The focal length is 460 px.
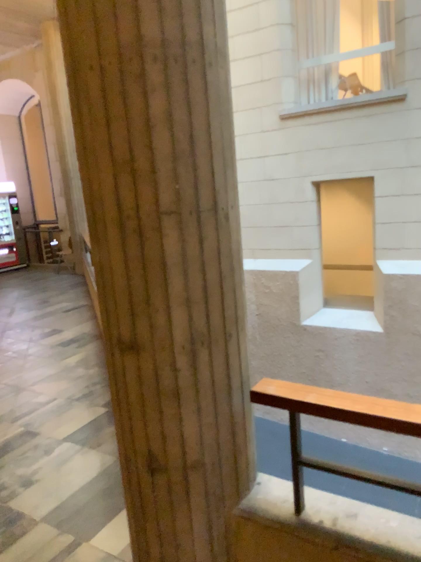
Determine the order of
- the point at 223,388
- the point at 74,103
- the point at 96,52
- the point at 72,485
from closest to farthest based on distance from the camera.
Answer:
the point at 96,52 → the point at 74,103 → the point at 223,388 → the point at 72,485

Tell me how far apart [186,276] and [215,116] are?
0.51m

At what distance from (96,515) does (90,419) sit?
105 cm

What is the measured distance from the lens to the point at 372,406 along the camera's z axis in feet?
4.54

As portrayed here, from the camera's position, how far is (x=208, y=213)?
1459mm

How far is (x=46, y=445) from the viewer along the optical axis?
9.96ft

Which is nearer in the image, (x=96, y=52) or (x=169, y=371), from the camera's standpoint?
(x=96, y=52)

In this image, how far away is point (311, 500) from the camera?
162 centimetres

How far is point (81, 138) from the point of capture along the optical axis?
4.76 ft

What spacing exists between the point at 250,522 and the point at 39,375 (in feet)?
10.3

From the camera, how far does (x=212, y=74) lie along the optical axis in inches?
55.6

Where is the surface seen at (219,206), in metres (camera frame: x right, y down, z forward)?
(0.03, -0.22, 1.48)

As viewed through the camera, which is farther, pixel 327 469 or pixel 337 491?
pixel 337 491

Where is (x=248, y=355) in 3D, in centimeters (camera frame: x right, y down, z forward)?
(14, 30, 170)

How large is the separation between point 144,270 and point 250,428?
74cm

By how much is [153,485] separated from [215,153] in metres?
1.15

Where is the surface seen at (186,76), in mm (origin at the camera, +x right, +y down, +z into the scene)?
(-68, -583, 1355)

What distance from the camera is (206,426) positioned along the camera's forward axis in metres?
1.55

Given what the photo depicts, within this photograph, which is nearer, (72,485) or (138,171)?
(138,171)

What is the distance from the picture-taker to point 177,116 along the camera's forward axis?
136 centimetres

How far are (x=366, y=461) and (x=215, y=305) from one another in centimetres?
72

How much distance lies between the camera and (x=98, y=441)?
119 inches

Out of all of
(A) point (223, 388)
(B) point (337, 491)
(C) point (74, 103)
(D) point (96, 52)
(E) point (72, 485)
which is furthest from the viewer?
(E) point (72, 485)
